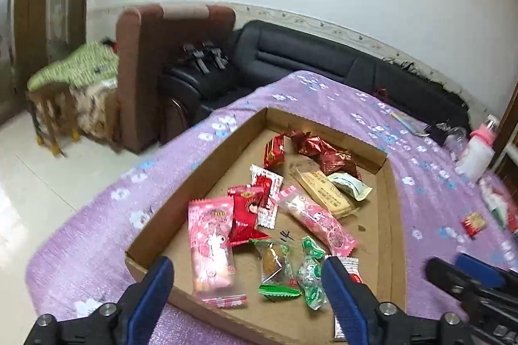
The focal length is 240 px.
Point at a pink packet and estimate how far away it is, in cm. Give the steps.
Pixel: (211, 245)
Opposite edges: (189, 247), (231, 246)
Size in the image = sqrt((231 - 189)^2 + (247 - 246)^2) = 42 px
Actual size: about 3.3 cm
Distance = focal length * actual size / size in the image = 240 * 3.3 / 42 = 18.9 cm
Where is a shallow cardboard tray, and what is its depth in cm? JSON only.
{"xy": [393, 206], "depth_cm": 24.8}
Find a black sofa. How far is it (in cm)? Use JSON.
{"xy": [328, 57], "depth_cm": 132.2}
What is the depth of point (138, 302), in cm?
7.4
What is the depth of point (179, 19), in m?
1.044
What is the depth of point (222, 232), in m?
0.187
